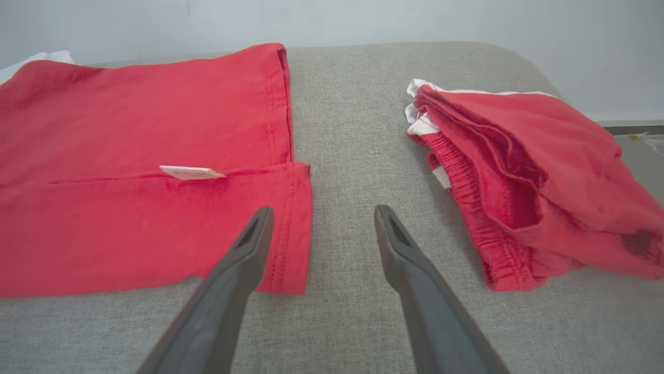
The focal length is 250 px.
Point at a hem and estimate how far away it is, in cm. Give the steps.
Position in the image: (290, 224)
Edges: (279, 293), (309, 182)
Apparent size = √((309 − 279)² + (293 − 182)²) = 115 px
Real size ≈ 7.3 cm
Distance = focal length × real size ÷ apparent size = 250 × 7.3 ÷ 115 = 15.9 cm
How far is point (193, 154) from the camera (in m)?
0.189
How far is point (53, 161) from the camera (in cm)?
18.5
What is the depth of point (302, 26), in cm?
41.2
